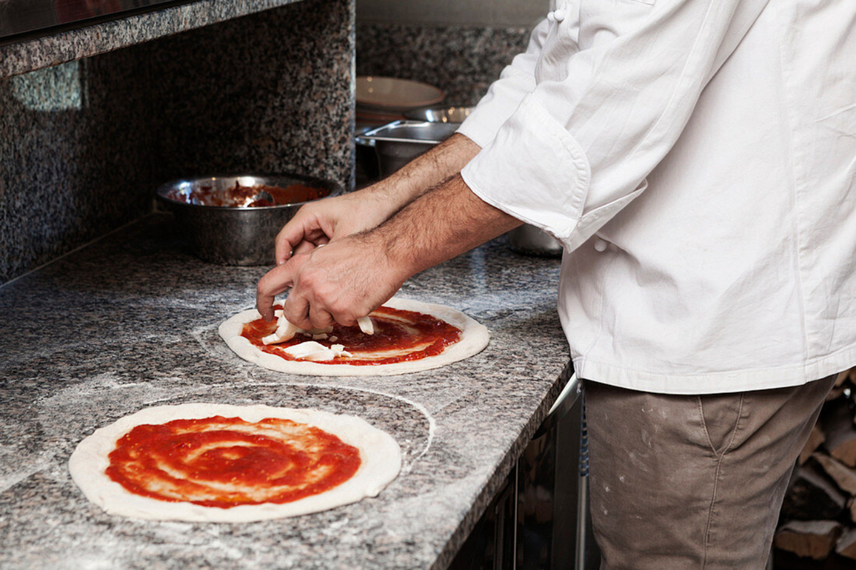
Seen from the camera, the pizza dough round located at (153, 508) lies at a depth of 1.133 m.
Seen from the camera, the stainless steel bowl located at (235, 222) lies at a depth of 1.785 m.
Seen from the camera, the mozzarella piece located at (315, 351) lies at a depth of 1.459 m.
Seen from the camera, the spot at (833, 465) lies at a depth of 2.334 m.
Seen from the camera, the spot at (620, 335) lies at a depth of 1.374 m.
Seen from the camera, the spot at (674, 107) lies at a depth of 1.259 m.
